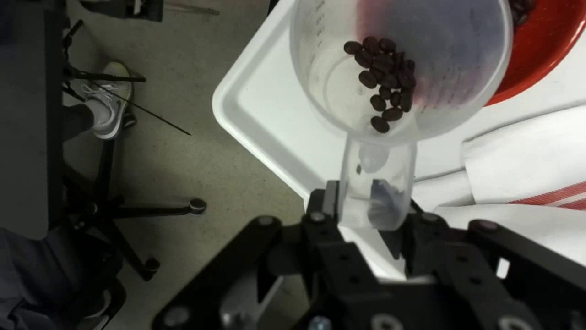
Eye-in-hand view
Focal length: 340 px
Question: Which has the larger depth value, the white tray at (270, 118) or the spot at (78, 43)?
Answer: The spot at (78, 43).

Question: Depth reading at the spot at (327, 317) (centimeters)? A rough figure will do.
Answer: ~9 centimeters.

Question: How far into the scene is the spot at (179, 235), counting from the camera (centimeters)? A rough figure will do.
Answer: ~144 centimeters.

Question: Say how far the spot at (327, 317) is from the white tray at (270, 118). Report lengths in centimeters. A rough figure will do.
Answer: ~31 centimeters.

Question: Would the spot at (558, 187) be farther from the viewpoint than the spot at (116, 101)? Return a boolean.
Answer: False

